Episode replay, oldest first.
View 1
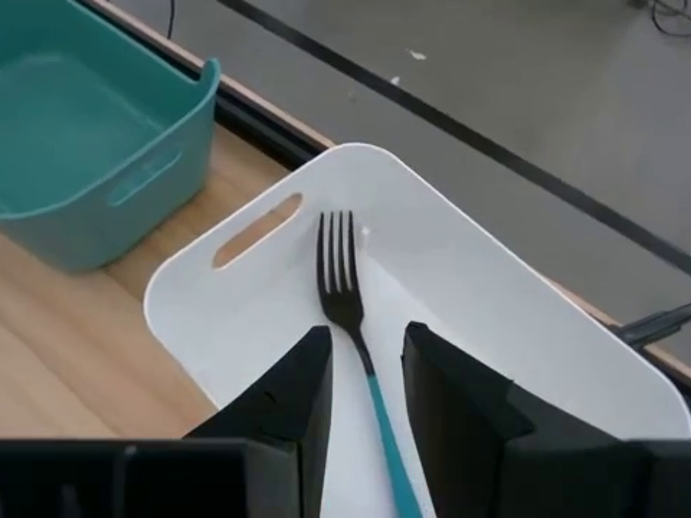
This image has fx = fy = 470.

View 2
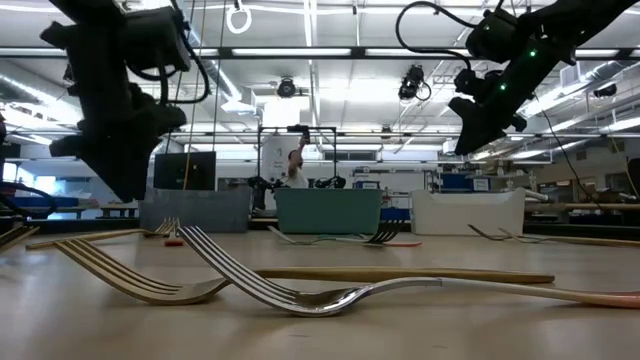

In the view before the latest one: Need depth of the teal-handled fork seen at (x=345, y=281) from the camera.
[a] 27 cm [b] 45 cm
[a] 27 cm
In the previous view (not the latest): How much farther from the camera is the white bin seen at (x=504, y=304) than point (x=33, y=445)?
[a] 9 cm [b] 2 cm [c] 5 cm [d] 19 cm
[d] 19 cm
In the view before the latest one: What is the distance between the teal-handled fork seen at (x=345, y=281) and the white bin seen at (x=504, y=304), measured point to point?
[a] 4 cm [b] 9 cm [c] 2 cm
[b] 9 cm
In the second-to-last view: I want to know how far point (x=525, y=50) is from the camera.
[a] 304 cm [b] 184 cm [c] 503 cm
[b] 184 cm
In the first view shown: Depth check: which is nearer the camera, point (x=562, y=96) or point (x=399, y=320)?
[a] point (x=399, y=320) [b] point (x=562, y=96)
[a] point (x=399, y=320)
